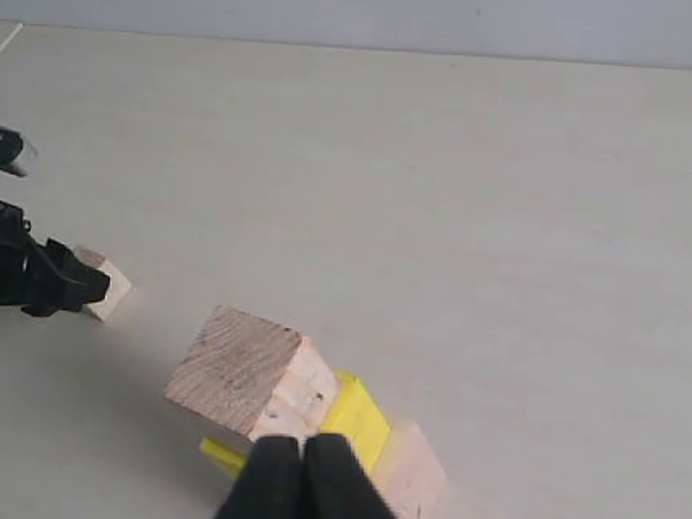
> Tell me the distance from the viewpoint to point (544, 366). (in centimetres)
That's 50.1 centimetres.
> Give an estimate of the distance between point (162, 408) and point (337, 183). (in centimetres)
Around 22.7 centimetres, point to point.
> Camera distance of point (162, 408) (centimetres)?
Maybe 57.3 centimetres.
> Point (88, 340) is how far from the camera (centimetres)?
63.7 centimetres or so.
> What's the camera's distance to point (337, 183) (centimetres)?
It's roughly 65.2 centimetres from the lens.
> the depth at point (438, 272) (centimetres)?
Its depth is about 56.8 centimetres.
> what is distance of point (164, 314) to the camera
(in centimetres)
Close to 62.7 centimetres.
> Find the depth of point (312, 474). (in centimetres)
Depth: 10.0 centimetres.
